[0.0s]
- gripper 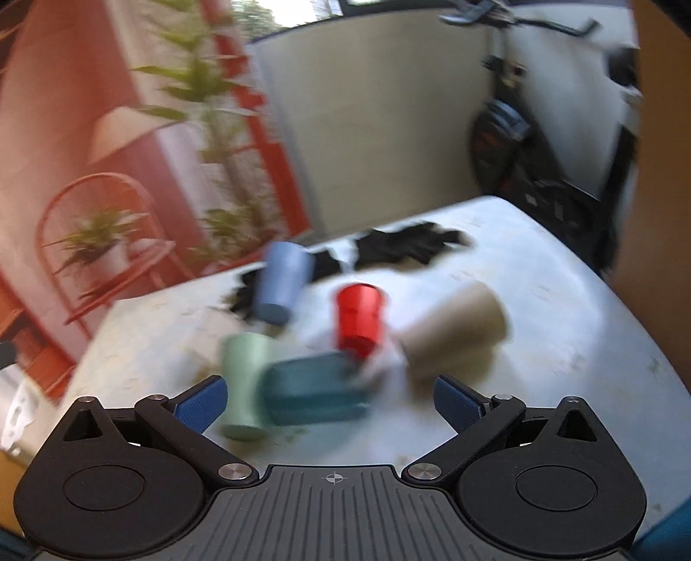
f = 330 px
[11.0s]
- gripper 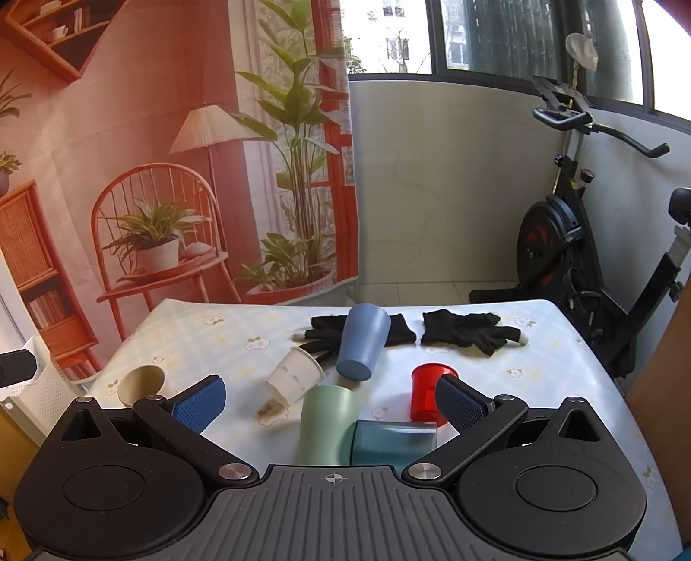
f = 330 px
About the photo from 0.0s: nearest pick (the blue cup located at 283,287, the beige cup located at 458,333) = the beige cup
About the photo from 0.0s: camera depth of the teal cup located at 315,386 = 28.5 cm
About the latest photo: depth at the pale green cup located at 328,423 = 34.3 cm
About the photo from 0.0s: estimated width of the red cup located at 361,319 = 5.2 cm
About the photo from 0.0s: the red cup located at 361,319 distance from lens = 34.4 cm
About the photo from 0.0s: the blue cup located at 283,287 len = 12.1 cm
